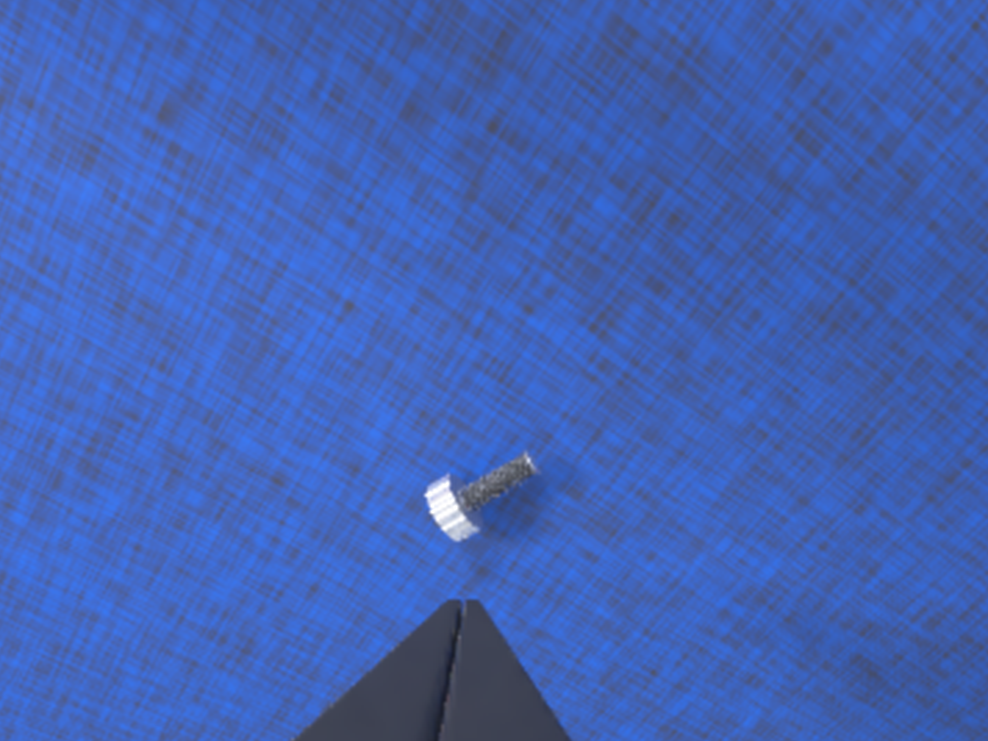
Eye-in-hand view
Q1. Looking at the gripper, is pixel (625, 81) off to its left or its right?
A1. right

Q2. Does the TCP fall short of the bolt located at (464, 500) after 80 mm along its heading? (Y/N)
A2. N

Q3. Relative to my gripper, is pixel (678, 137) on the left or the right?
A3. right

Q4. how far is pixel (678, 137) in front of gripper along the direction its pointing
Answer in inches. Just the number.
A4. 2.7

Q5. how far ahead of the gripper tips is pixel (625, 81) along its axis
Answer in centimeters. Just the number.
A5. 7.0

